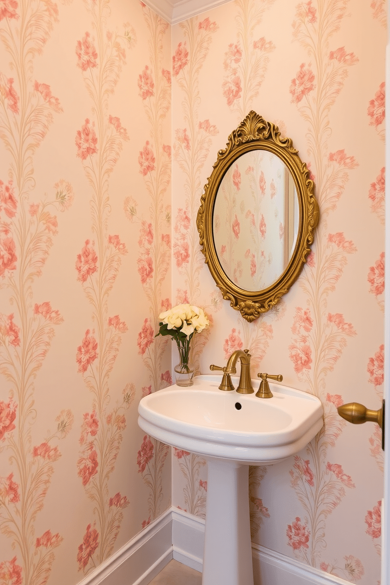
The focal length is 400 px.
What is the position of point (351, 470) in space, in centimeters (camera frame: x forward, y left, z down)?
(140, -55, 63)

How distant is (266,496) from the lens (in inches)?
62.9

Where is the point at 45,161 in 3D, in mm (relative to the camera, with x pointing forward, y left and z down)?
(1239, 469, -410)

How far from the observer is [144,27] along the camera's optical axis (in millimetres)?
1646

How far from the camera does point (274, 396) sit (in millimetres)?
1503

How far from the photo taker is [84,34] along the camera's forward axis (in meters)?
1.36

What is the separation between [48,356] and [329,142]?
1212mm

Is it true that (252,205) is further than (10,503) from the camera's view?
Yes

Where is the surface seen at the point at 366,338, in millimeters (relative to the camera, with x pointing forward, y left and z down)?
(1354, -585, 156)

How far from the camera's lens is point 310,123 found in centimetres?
145

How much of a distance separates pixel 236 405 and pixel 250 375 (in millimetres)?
137

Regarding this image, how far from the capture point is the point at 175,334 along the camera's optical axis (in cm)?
164

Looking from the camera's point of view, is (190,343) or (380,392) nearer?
(380,392)

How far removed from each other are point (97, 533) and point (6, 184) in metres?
1.25

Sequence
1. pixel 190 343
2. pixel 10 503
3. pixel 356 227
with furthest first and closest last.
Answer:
pixel 190 343 > pixel 356 227 > pixel 10 503

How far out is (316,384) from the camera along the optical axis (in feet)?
4.82

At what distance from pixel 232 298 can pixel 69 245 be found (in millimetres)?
679

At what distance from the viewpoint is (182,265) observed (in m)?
1.83

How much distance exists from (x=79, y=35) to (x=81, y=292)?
2.87ft

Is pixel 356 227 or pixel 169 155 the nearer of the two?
pixel 356 227

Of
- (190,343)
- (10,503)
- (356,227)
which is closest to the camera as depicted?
(10,503)

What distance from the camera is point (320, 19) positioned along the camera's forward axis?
1410 mm

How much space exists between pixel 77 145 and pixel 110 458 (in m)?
1.16
